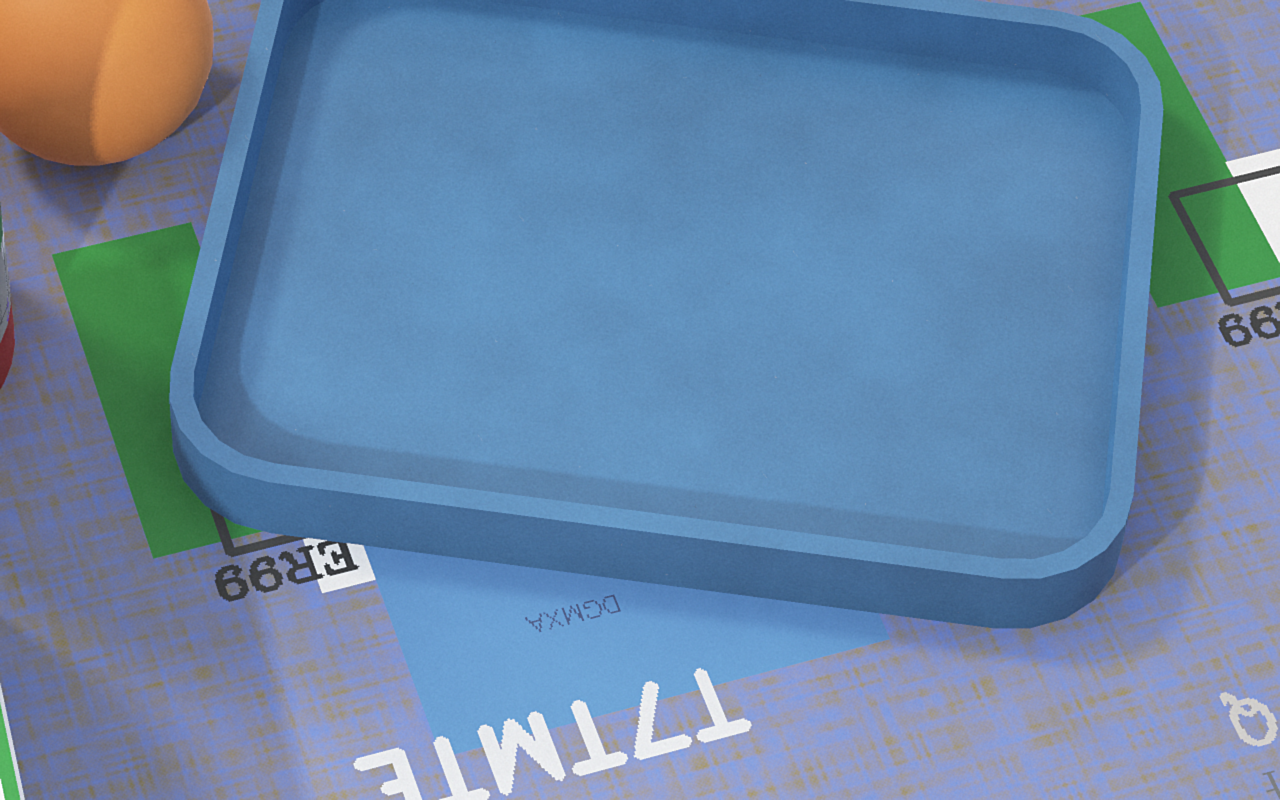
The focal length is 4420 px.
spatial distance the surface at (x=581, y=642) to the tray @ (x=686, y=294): 101 millimeters
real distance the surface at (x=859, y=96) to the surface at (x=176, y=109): 169 millimeters
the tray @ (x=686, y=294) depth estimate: 1046 millimeters
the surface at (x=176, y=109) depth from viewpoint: 1043 millimeters
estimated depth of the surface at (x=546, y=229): 1056 millimeters
